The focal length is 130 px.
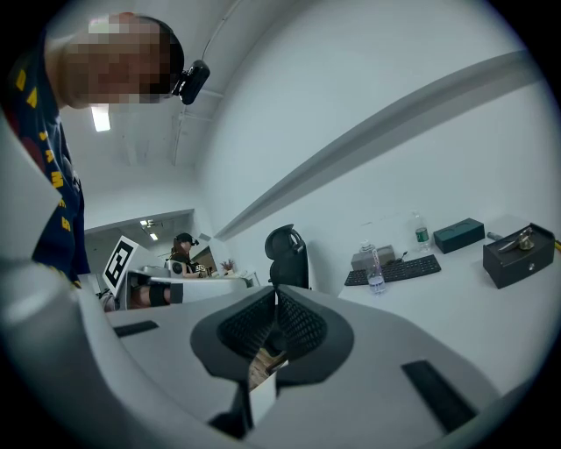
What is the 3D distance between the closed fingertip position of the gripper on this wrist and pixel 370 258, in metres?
0.462

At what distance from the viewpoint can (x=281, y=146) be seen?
865 mm

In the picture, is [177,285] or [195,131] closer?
[177,285]

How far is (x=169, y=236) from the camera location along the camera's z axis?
13.964 feet

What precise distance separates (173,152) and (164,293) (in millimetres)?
2893

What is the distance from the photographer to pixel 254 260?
5.496 ft

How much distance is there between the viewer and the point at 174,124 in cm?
146.6

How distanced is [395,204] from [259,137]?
1102 mm

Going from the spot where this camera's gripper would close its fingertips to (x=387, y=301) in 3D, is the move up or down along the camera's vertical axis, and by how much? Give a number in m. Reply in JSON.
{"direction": "down", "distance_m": 0.233}

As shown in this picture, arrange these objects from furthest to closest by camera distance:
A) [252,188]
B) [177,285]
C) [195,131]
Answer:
[195,131] > [252,188] > [177,285]

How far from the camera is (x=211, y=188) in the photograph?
6.209 feet

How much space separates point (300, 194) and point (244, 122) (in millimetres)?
900

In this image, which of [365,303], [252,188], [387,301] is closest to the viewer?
[387,301]

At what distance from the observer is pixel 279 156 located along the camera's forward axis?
0.900 meters

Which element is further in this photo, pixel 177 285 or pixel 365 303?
pixel 365 303

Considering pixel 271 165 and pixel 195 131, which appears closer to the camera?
pixel 271 165

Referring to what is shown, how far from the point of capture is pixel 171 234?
4.305m

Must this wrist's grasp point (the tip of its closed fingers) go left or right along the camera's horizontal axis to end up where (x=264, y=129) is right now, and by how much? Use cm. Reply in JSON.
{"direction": "left", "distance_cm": 11.5}

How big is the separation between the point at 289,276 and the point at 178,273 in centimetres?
64.6

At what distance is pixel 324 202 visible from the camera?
0.890 metres

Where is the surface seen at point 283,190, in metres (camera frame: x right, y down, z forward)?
(0.035, -0.262, 1.110)

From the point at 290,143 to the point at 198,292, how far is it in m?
0.938

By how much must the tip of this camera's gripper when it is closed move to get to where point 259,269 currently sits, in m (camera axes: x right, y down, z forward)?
(-0.244, 0.571, 1.531)

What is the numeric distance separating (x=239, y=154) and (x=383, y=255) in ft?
4.692

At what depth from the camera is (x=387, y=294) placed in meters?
0.385

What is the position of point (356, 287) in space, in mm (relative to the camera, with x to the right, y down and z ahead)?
(364, 312, 537)

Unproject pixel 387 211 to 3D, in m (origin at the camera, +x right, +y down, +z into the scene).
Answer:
(0.615, -0.054, 0.627)
